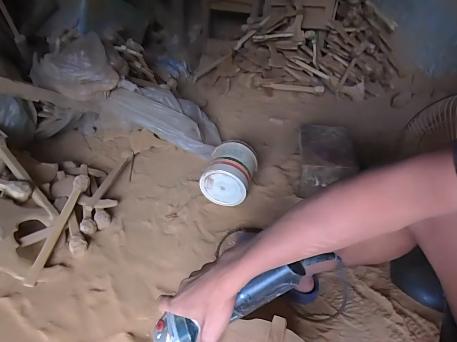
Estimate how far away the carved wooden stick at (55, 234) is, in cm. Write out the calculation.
Endpoints: (85, 175), (29, 287)
True size ≈ 41.1 cm
Apparent size = √((85 − 29)² + (287 − 175)²) = 125 px
Focal length ≈ 270 px
Depth = focal length × true size / apparent size = 270 × 41.1 / 125 = 88.8 cm
